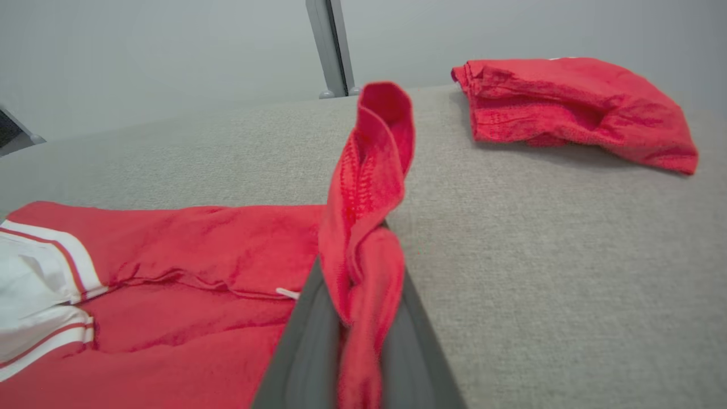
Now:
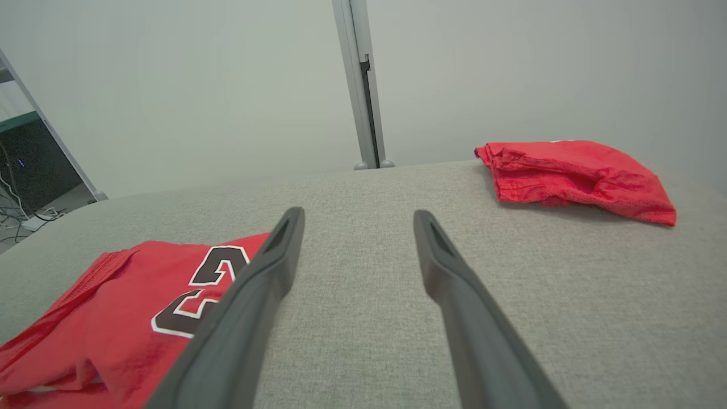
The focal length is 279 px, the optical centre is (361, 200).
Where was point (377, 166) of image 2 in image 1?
[345, 94]
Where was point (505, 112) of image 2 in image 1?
[495, 24]
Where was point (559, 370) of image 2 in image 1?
[527, 384]
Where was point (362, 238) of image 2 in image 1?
[295, 193]
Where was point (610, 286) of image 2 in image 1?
[605, 260]
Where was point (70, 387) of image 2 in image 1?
out of view
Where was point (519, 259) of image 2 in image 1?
[492, 222]
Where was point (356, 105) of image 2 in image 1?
[314, 16]
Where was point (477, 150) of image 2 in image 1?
[454, 70]
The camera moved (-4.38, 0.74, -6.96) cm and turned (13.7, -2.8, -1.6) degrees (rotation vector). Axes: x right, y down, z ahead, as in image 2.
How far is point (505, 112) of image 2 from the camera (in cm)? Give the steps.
Match in image 1: (495, 24)
Lens distortion: small
Corrected for the turn = (495, 24) rotated by (-13.7, 2.8, 1.6) degrees = (500, 107)
Shift in x = 500 - 505 = -5 px, too small to triangulate
Depth ≈ 64.0 cm
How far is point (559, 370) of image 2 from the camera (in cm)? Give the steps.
Match in image 1: (527, 384)
Lens distortion: too large to triangulate
Depth ≈ 16.5 cm
